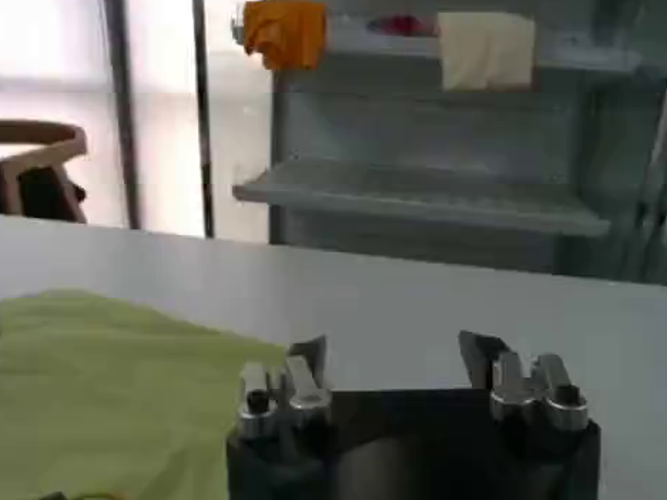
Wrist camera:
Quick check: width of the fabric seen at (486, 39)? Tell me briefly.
The fabric seen at (486, 39) is roughly 196 millimetres across.
